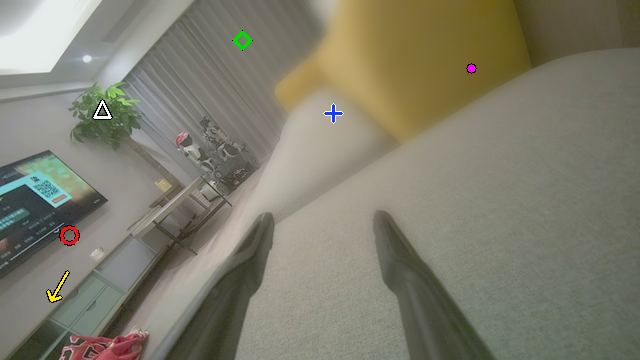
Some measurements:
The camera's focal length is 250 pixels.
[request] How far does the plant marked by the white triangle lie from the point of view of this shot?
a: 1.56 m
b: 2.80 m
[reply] b
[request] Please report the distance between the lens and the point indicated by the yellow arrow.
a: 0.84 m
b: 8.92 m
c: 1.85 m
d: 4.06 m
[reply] c
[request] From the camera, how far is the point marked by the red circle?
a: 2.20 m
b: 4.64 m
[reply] a
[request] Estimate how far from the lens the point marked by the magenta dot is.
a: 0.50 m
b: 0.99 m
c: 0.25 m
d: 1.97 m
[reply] a
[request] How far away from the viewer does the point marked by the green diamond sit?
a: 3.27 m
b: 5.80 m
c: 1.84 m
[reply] a
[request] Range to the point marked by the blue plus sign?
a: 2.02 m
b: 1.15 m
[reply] b
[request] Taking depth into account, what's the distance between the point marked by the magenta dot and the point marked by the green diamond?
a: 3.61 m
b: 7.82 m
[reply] a
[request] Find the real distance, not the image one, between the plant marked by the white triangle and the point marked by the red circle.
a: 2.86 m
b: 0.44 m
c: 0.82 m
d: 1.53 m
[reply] d
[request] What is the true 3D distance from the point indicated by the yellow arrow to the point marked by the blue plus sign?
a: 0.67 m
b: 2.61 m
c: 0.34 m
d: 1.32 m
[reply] b
